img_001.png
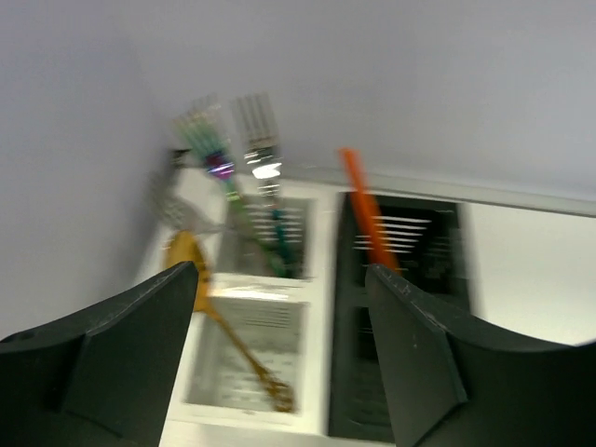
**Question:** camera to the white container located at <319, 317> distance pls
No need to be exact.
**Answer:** Around 0.26 metres.

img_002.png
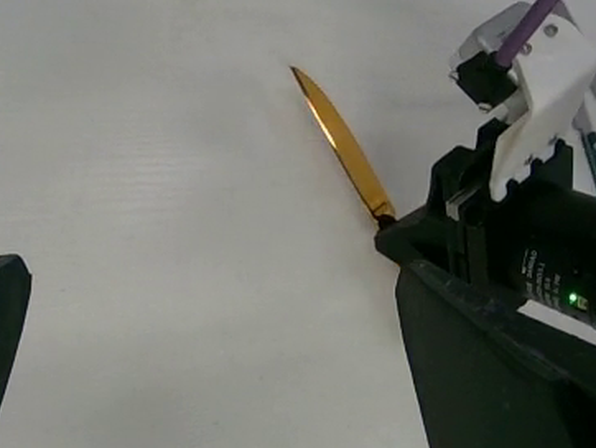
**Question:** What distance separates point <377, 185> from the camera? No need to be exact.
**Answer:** Around 0.44 metres.

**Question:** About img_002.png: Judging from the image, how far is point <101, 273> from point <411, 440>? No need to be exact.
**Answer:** Around 0.26 metres.

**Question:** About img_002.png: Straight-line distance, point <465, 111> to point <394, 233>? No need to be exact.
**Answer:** Around 0.15 metres.

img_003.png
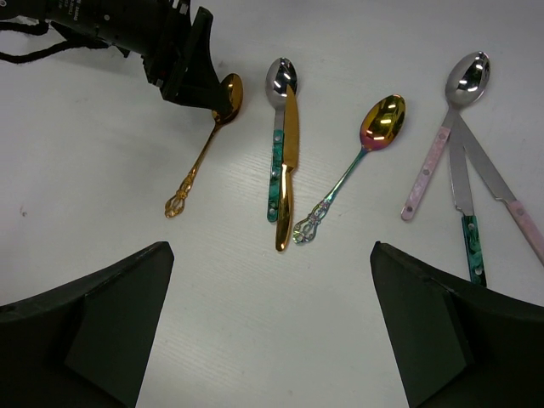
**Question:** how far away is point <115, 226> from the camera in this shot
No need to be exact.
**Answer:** Around 0.44 metres.

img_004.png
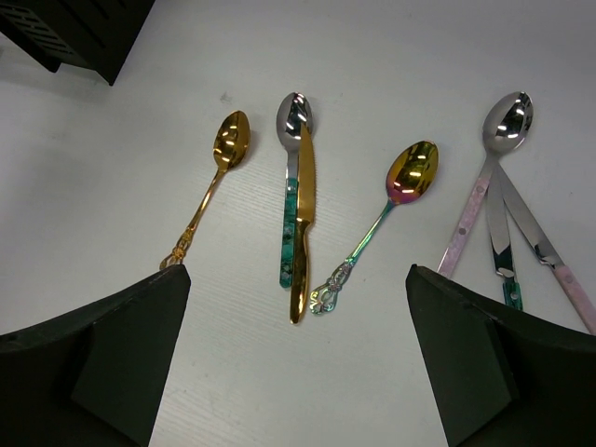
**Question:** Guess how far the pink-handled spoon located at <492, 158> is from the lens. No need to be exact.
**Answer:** Around 0.37 metres.

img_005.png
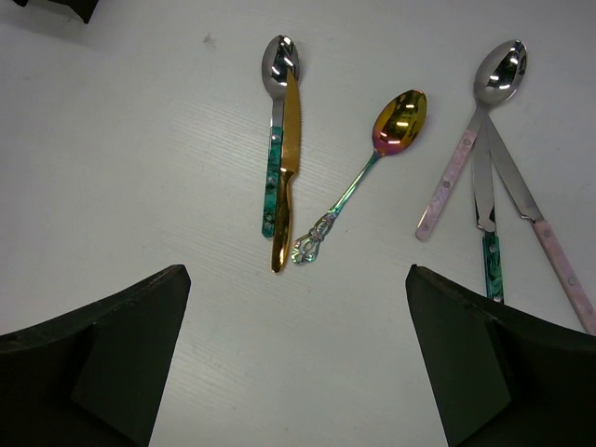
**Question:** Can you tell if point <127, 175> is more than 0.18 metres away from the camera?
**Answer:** Yes.

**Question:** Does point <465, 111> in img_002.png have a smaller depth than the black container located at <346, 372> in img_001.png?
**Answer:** No.

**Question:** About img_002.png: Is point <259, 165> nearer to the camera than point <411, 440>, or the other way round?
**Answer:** Point <259, 165>.

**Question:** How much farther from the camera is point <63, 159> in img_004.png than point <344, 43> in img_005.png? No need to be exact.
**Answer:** 0.07 metres.

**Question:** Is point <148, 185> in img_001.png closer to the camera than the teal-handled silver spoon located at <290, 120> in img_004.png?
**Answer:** No.

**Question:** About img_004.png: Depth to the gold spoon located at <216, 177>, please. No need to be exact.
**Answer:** Around 0.42 metres.

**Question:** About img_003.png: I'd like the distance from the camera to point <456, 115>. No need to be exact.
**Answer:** Around 0.38 metres.

